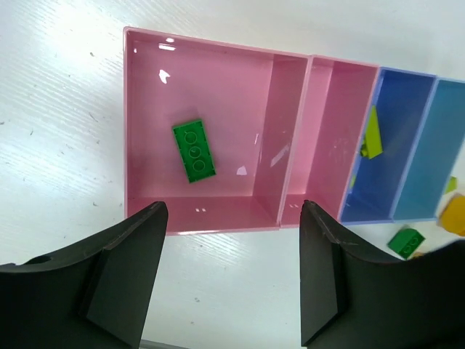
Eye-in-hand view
Lateral offset direction of the green brick @ (189, 134) relative to the TCP: left or right?
A: right
B: left
-> B: left
Project the fingertip-to-green brick @ (189, 134) vector onto the approach axis: how long is it?
A: 5.4 inches
B: 9.8 inches
-> A: 5.4 inches
